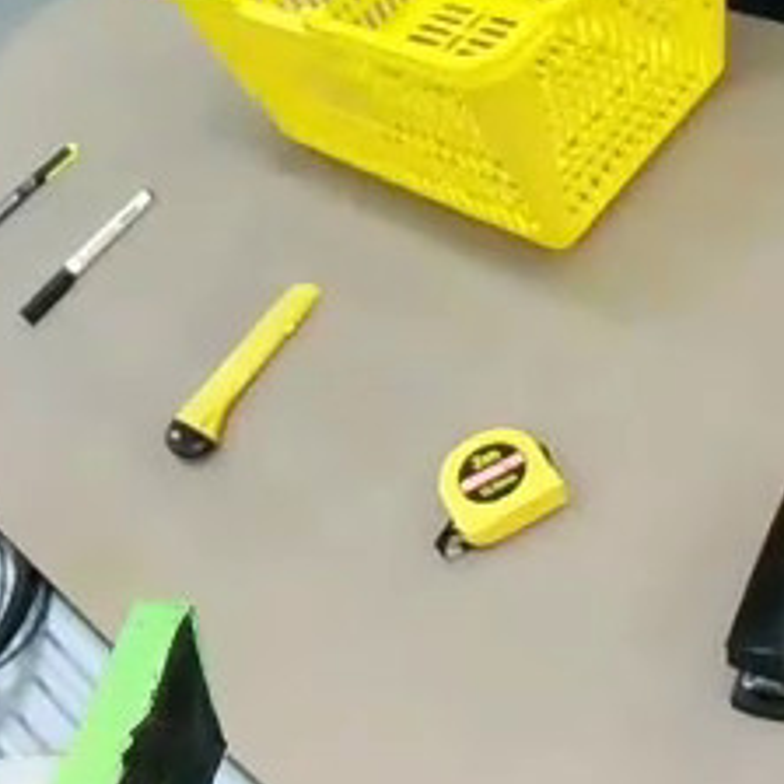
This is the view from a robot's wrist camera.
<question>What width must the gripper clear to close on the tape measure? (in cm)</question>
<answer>About 6.1 centimeters</answer>
